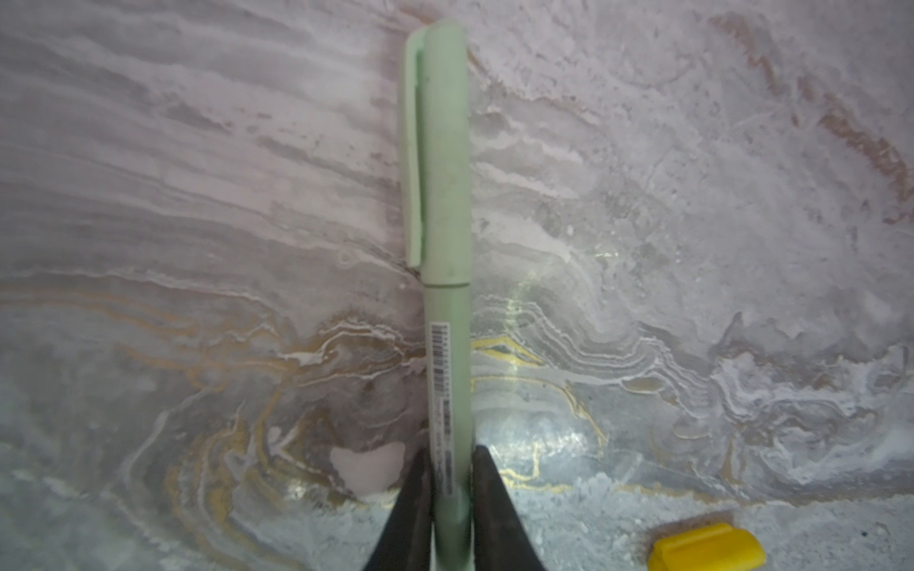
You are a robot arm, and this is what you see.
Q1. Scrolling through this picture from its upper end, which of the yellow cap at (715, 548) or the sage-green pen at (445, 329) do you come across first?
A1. the sage-green pen

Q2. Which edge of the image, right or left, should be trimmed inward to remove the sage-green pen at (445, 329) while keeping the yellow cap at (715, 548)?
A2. left

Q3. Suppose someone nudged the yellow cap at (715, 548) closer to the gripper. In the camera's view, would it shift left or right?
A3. left

